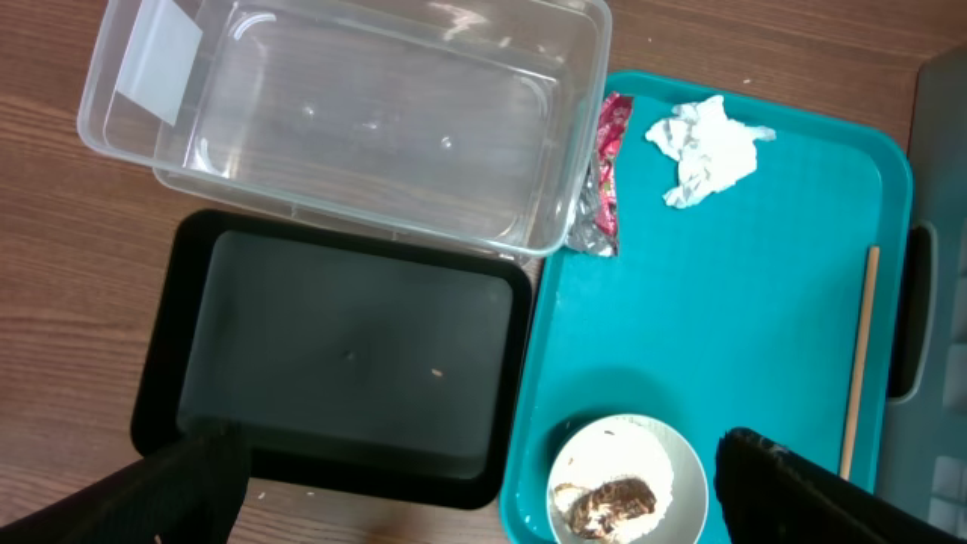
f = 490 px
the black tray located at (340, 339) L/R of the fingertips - left
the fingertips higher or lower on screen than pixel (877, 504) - higher
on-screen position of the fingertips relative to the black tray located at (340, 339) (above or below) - below
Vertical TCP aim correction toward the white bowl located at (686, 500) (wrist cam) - down
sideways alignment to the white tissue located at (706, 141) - 18.2 cm to the right
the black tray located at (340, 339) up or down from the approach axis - down
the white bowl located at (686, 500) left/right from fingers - 15.7 cm to the right
